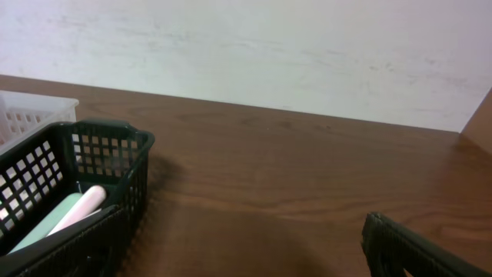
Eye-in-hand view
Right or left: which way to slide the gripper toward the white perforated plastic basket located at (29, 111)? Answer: left
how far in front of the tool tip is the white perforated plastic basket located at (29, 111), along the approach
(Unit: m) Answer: 0.250
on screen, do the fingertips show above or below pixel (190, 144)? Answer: below
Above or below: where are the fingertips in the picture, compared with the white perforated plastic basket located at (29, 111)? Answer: below
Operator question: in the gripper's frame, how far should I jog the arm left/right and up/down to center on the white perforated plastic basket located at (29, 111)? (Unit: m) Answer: 0.296 left; 0.037 down
